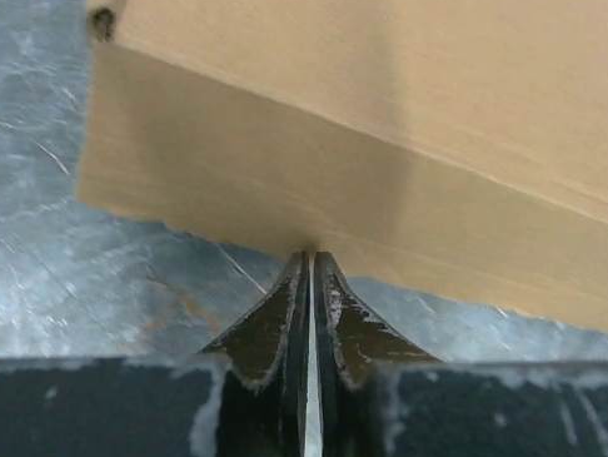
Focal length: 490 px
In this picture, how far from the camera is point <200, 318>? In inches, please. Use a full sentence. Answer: From the viewpoint of this photo, point <200, 318> is 6 inches away.
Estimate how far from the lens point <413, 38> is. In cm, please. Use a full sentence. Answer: Point <413, 38> sits 12 centimeters from the camera.
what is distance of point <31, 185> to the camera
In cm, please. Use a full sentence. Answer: Along the camera's viewing axis, point <31, 185> is 14 centimeters out.
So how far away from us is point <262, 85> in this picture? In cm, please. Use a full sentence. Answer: The distance from the camera to point <262, 85> is 10 centimeters.
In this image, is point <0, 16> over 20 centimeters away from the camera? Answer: No.
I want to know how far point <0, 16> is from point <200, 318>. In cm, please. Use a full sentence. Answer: Between point <0, 16> and point <200, 318>, the distance is 11 centimeters.
